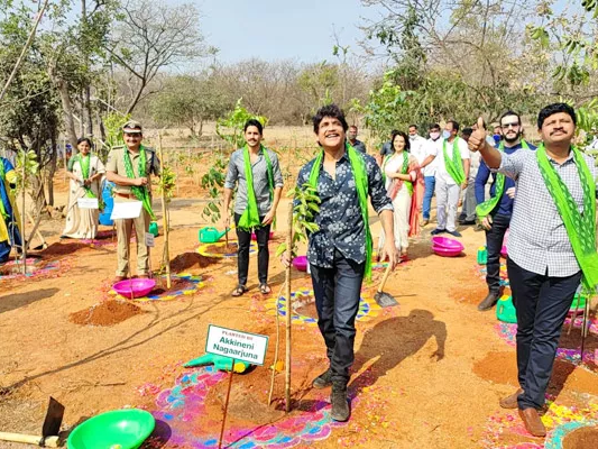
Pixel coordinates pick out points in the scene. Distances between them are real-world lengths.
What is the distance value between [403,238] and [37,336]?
12.8 feet

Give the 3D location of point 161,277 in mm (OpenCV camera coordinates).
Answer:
(-1580, 610, 5545)

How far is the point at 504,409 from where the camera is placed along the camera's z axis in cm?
287

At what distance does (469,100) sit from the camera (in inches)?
425

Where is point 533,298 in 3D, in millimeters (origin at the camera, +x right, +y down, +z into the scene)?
(1317, 413, 2680)

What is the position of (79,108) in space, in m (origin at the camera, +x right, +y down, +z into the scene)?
(-5.06, -2.68, 11.18)

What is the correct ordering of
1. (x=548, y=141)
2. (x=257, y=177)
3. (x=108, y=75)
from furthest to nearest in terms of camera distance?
1. (x=108, y=75)
2. (x=257, y=177)
3. (x=548, y=141)

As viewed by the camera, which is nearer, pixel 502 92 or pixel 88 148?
pixel 88 148

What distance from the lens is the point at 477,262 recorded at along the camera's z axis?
19.9ft

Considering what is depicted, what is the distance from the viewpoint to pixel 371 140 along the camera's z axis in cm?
2134

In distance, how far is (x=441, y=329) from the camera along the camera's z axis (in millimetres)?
4065

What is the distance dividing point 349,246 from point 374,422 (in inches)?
40.1

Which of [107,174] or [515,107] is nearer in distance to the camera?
[107,174]

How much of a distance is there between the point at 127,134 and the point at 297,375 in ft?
9.96

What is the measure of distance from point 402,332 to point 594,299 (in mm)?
2188

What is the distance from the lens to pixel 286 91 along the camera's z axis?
34.9 metres

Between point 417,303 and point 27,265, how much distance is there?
4848 millimetres

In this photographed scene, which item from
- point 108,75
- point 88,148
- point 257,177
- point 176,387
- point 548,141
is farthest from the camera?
point 108,75

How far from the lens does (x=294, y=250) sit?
9.41 feet

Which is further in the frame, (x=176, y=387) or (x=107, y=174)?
(x=107, y=174)

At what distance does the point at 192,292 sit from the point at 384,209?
2.81 metres

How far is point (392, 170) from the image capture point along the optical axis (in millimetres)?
5389

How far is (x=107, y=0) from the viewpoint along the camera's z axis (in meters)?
9.61
